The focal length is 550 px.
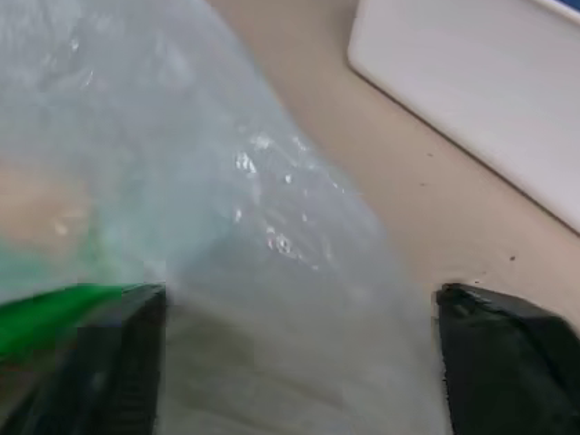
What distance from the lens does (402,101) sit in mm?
318

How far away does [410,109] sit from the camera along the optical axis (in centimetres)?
31.7

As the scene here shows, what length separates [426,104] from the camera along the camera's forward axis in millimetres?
307

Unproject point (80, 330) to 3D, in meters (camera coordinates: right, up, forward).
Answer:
(-0.029, -0.016, 0.073)

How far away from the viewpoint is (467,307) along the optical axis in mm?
92

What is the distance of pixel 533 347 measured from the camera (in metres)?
0.07

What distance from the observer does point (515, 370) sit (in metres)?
0.07

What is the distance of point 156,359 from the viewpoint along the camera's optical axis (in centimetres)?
8.7

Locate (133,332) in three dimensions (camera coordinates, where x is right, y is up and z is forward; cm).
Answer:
(-2.3, -1.6, 7.6)

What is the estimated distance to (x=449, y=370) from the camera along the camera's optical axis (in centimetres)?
9.9

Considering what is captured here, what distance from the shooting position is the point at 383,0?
0.998 feet

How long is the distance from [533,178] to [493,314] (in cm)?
21.8

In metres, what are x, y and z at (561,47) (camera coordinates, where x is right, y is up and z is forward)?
(0.114, 0.072, 0.245)
